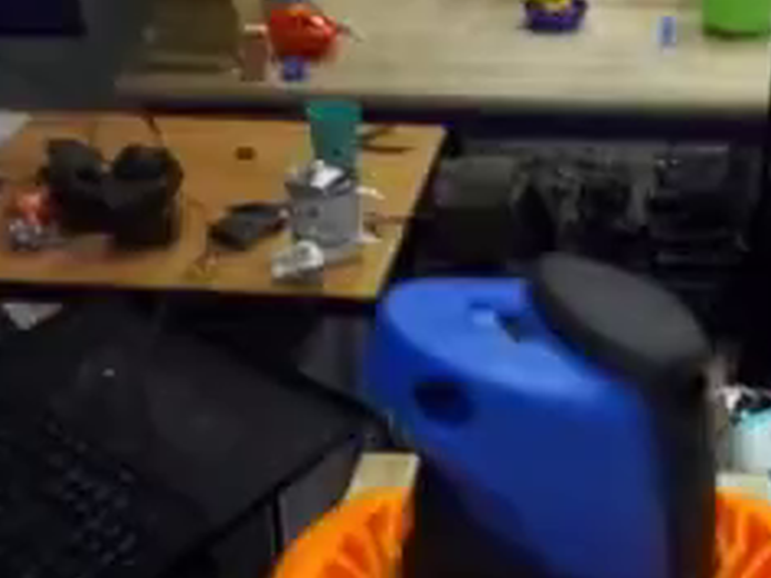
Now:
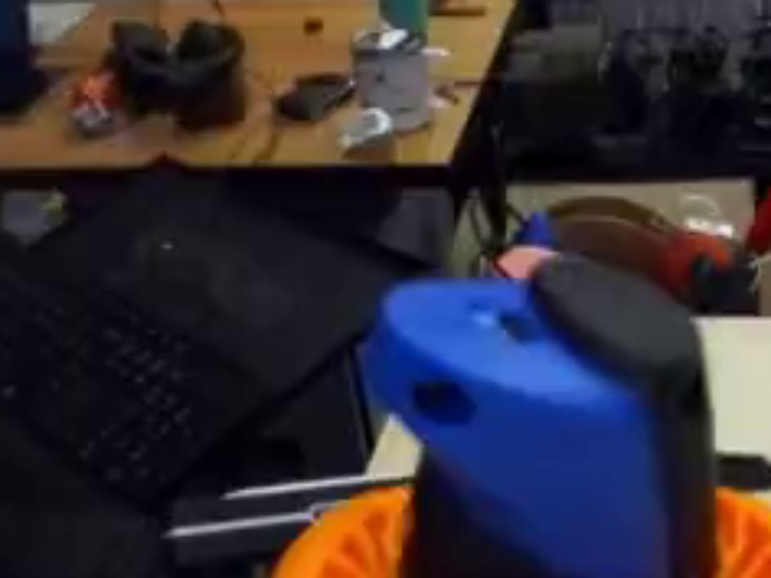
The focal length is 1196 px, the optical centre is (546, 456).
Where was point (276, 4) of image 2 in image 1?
[208, 129]
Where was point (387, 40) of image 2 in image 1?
[320, 179]
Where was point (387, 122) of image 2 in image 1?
[317, 255]
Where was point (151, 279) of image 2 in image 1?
[93, 407]
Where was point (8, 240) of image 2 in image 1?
out of view
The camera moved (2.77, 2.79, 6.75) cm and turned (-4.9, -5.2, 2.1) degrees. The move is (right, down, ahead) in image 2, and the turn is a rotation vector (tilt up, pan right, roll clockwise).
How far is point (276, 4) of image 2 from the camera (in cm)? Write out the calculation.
In image 1: (208, 129)
Lens distortion: small
Corrected for the turn = (208, 129) rotated by (4.9, 5.2, -2.1) degrees = (302, 36)
Disparity in y = 36 − 4 = 32 px
Pixels from centre = 36 − 456 = -420 px
Depth = (focal length × move down − pixels from centre × move ahead) / disparity = (1196 × 2.79 − (-420) × 6.75) / 32 = (3336.84 − (-2835)) / 32 = 6171.84 / 32 = 192.9 cm
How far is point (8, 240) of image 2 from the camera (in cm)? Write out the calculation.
In image 1: out of view, so can't triangulate
Depth ≈ 108.4 cm
